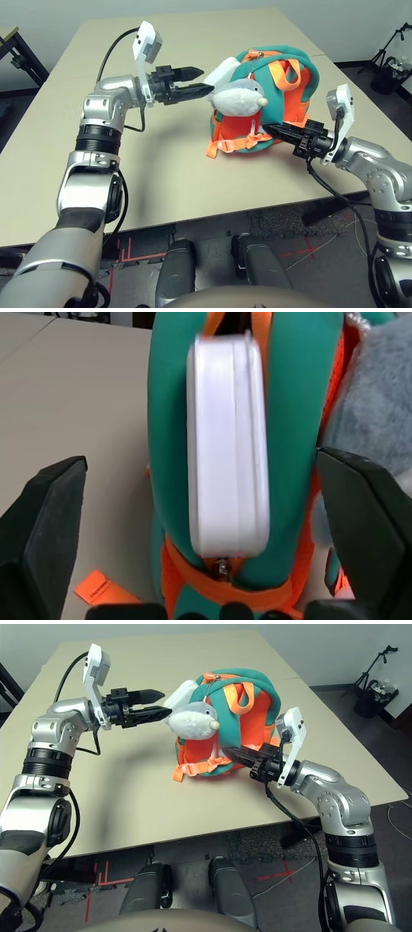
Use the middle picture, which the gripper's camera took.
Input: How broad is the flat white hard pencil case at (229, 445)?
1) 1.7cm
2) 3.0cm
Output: 2) 3.0cm
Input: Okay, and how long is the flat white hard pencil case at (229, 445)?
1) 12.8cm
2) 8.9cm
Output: 2) 8.9cm
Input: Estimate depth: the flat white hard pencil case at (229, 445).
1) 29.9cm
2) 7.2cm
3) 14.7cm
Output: 3) 14.7cm
